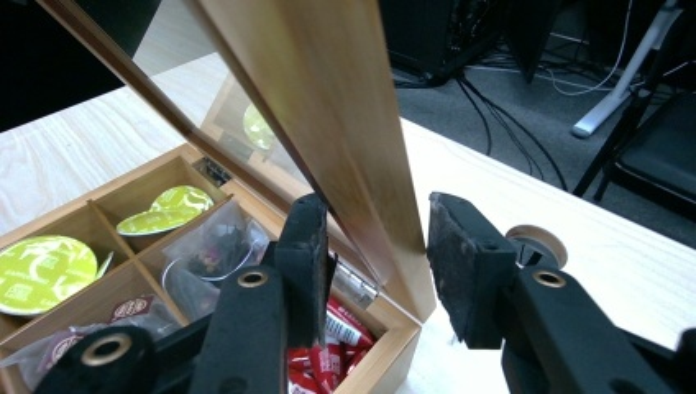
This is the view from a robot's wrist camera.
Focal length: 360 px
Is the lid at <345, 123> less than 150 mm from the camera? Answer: Yep
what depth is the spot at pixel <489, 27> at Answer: 182.0 cm
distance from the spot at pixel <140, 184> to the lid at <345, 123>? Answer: 25.2 cm
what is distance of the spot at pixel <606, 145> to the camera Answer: 76.3 cm
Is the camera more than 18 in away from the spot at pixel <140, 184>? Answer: Nope
